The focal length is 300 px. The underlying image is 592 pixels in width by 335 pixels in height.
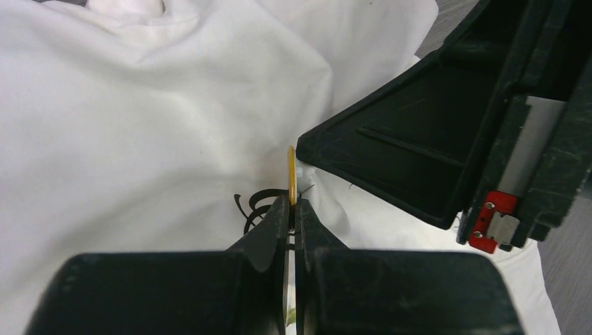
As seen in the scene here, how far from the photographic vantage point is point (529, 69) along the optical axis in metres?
0.086

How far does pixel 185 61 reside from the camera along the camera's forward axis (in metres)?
0.156

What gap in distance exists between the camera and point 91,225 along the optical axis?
135 millimetres

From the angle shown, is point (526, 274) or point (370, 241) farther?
point (526, 274)

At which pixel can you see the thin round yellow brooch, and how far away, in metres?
(291, 173), 0.146 metres

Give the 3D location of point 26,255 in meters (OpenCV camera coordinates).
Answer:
(-0.112, 0.036, 0.124)

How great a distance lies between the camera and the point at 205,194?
0.521 ft

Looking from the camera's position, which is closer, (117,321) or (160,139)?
(117,321)

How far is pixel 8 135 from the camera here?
126mm

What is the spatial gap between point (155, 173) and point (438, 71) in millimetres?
134

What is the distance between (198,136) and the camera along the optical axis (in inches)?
6.32

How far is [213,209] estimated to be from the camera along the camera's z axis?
160 mm

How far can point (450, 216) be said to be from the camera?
0.342 feet

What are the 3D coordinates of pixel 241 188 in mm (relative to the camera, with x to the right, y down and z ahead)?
(-30, 11, 168)

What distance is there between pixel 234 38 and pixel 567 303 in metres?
0.394

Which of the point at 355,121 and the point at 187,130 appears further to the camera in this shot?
the point at 187,130

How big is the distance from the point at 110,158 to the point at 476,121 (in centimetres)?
15.6

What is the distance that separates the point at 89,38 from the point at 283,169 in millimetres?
117
